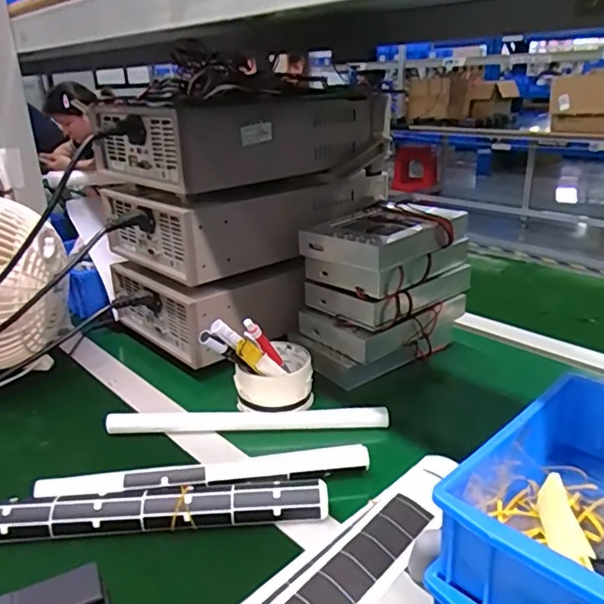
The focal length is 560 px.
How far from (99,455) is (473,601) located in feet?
1.327

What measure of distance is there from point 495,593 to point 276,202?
50.6cm

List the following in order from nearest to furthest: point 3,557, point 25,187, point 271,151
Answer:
point 3,557 < point 271,151 < point 25,187

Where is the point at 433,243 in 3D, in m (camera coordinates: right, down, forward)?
(0.162, -0.073, 0.688)

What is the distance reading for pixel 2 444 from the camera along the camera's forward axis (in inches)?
22.74

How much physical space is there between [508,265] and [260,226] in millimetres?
599

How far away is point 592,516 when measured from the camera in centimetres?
36.0

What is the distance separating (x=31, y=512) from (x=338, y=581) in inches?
9.84

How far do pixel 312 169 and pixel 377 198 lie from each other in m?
0.120

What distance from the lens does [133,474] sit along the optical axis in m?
0.495

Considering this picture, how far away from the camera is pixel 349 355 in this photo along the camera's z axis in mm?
675

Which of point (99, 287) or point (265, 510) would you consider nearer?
point (265, 510)

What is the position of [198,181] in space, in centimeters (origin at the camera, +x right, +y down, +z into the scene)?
(-11.4, -13.3, 61.9)

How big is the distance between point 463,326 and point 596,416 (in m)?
0.345

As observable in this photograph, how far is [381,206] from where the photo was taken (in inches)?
31.02

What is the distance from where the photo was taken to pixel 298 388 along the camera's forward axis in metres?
0.610

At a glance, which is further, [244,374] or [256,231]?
[256,231]

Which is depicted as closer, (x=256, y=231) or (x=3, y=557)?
(x=3, y=557)

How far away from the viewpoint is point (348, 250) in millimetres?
646

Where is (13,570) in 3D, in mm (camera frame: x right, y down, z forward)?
(-220, 205, 427)

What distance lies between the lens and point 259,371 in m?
0.587

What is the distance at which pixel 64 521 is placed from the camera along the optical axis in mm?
449

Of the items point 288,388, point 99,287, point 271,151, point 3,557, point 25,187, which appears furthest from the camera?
point 99,287
